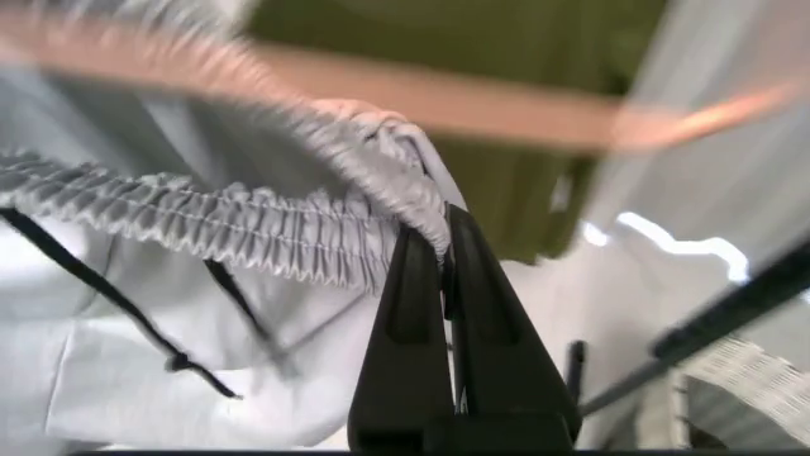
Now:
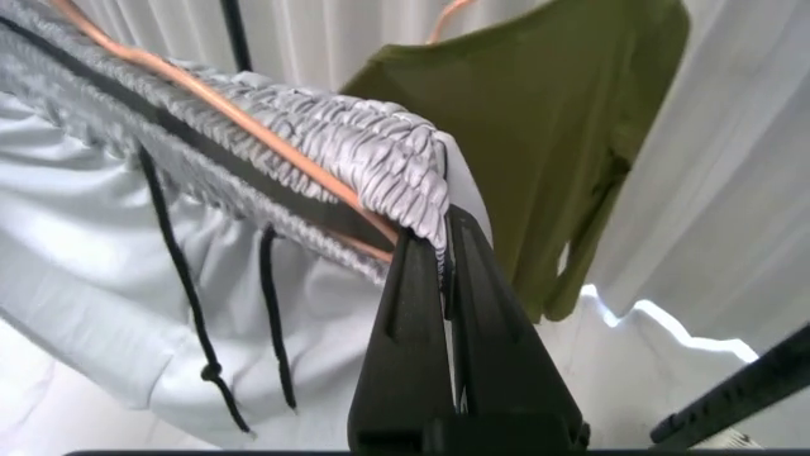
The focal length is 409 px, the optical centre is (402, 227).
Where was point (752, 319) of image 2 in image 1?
[734, 218]
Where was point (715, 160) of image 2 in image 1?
[698, 57]
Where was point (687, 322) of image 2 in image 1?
[670, 227]
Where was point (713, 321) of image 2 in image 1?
[695, 224]
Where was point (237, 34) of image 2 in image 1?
out of view
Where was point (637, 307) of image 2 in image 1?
[622, 220]
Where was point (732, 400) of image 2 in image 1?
[736, 312]
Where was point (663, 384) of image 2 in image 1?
[652, 292]
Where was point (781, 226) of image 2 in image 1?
[765, 120]
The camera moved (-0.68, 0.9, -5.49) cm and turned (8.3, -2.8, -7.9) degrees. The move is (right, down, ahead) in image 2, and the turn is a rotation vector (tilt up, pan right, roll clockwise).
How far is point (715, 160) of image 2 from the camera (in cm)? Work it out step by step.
In image 1: (698, 57)
Lens distortion: small
Corrected for the turn = (698, 57) rotated by (-8.3, 2.8, 7.9) degrees = (733, 160)
Shift in x = 733 - 715 = 18 px
Pixels from centre = 733 - 402 = 331 px
Depth = (focal length * move right - pixels from centre * move ahead) / shift = (409 * (-0.68) - 331 * (-5.49)) / 18 = (-278.12 - (-1817.19)) / 18 = 1539.07 / 18 = 85.5 cm
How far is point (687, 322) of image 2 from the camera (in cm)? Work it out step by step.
In image 1: (670, 227)
Lens distortion: small
Corrected for the turn = (670, 227) rotated by (-8.3, 2.8, 7.9) degrees = (698, 328)
Shift in x = 698 - 687 = 11 px
Pixels from centre = 698 - 402 = 296 px
Depth = (focal length * move right - pixels from centre * move ahead) / shift = (409 * (-0.68) - 296 * (-5.49)) / 11 = (-278.12 - (-1625.04)) / 11 = 1346.92 / 11 = 122.4 cm
